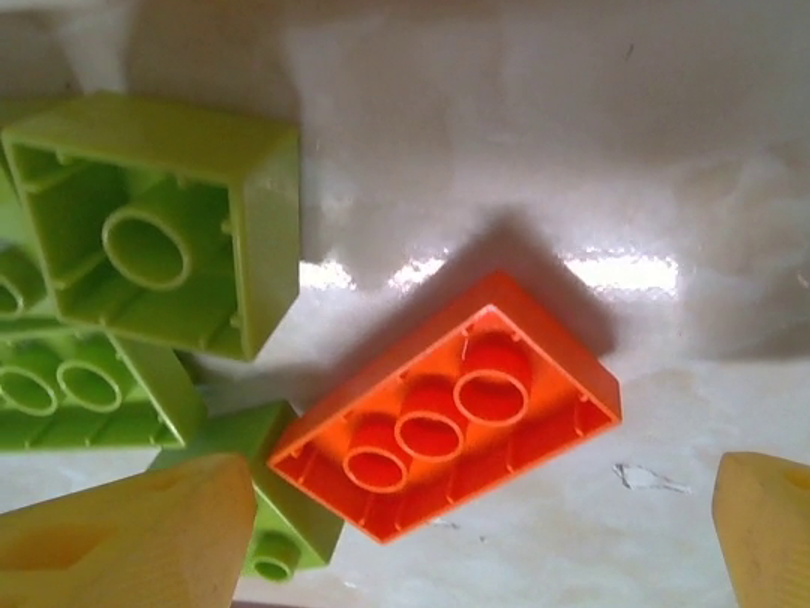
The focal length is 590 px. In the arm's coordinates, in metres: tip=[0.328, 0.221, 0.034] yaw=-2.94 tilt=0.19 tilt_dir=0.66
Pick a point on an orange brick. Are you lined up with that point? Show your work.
Orange brick: pixel (449, 427)
Where the gripper would land: (495, 424)
Offset right in the picture ≈ -0.009 m
Offset up in the picture ≈ -0.006 m
Picture right, in the arm's axes = (cos(yaw), sin(yaw)) = (cos(-2.94), sin(-2.94)) = (-0.980, -0.200)
Picture up, in the arm's axes = (-sin(yaw), cos(yaw)) = (0.200, -0.980)
Move = offset right * picture right + offset up * picture up = -0.009 * (-0.980, -0.200) + (-0.006) * (0.200, -0.980) = (0.008, 0.008) m
New position = tip + move = (0.328, 0.221) + (0.008, 0.008) = (0.336, 0.229) m
Length of the move = sqrt(0.008^2 + 0.008^2) = 0.011 m
Lined up (within 0.02 m)? 0.011 < 0.02, so yes
